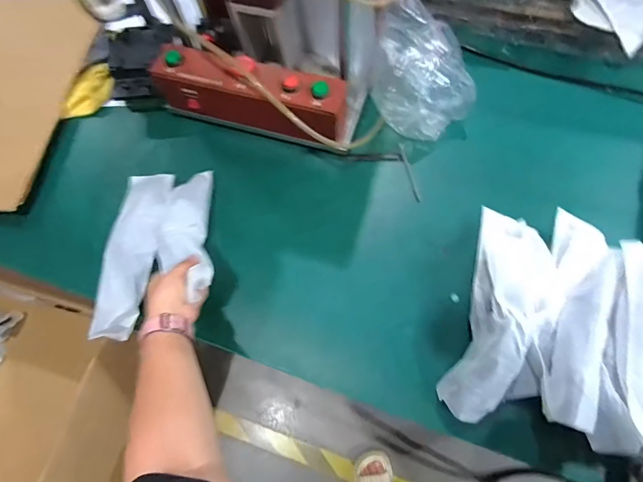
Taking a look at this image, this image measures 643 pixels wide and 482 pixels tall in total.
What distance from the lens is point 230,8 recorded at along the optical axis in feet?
1.928

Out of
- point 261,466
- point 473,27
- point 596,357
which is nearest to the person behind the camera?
point 596,357

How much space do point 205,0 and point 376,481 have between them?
3.923ft

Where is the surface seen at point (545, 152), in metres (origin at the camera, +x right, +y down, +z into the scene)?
(0.382, -0.152, 0.647)

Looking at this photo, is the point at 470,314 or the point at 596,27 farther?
the point at 596,27

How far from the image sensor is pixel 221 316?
0.587 m

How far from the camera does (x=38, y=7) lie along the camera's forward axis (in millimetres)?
1006

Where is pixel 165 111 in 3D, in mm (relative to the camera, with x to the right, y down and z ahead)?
(-300, -249, 720)

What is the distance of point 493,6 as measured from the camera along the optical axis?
694mm

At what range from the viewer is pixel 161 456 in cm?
31.3

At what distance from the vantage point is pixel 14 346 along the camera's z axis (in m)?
0.855

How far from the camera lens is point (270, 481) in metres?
1.146

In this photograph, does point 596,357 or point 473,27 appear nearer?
point 596,357

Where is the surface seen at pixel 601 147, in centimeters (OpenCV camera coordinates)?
(47.2, -15.8, 64.1)

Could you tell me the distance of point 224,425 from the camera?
116.4cm

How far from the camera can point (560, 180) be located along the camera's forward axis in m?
0.635

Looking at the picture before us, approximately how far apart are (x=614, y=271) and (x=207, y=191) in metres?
0.621

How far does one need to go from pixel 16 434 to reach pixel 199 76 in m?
0.849

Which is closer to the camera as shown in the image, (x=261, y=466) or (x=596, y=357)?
(x=596, y=357)

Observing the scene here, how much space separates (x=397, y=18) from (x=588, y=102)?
36.6 cm

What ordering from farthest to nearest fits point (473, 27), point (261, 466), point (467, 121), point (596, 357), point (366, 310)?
point (261, 466) → point (473, 27) → point (467, 121) → point (366, 310) → point (596, 357)

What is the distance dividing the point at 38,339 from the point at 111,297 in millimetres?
486

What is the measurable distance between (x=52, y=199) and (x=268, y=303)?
0.433 meters
